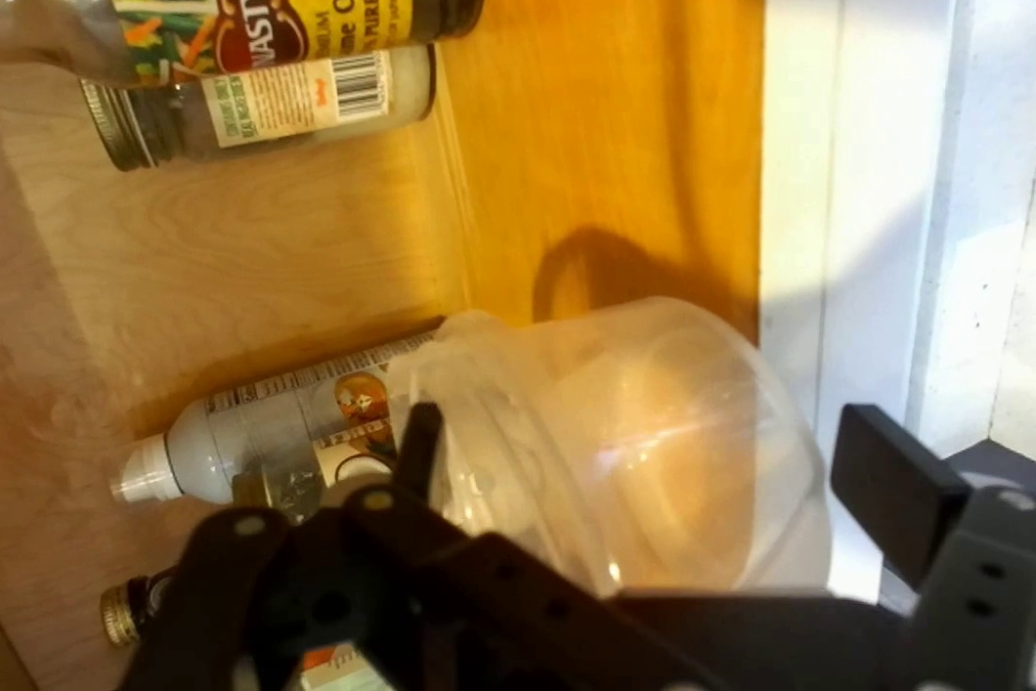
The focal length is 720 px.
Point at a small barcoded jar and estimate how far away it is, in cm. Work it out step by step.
Position in the image: (259, 110)
Endpoints: (95, 126), (433, 91)
Size in the image = √((433 − 95)² + (126 − 91)²) = 340 px
Actual size ≈ 13.9 cm
Distance = focal length × actual size ÷ size in the image = 720 × 13.9 ÷ 340 = 29.4 cm
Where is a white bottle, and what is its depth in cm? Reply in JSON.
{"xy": [259, 423], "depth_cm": 35.8}
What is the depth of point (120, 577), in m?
0.421
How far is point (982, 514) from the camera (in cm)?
11.0
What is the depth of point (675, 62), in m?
0.169
